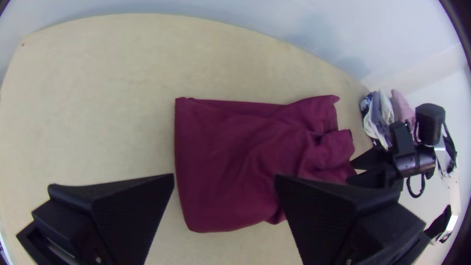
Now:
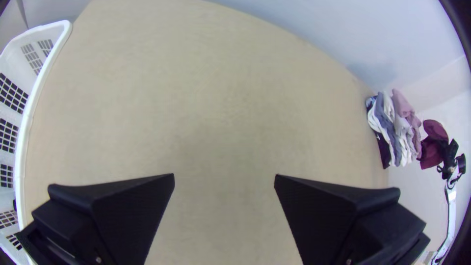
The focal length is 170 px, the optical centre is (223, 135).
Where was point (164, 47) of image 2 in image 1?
[82, 118]
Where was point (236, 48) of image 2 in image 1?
[184, 88]
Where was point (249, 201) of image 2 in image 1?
out of view
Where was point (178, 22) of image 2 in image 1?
[98, 64]
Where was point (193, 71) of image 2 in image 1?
[122, 152]
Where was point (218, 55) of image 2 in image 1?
[155, 111]
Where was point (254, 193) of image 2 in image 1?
out of view
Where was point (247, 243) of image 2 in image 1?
out of view
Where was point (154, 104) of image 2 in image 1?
hidden
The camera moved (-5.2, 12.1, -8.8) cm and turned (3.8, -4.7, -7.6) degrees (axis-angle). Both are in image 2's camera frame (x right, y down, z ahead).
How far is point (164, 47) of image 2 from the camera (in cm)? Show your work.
Same point in image 1: (82, 118)
Lens distortion: too large to triangulate
Estimated depth ≈ 25.3 cm
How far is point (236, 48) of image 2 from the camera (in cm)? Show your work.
Same point in image 1: (184, 88)
Lens distortion: too large to triangulate
Estimated depth ≈ 30.5 cm
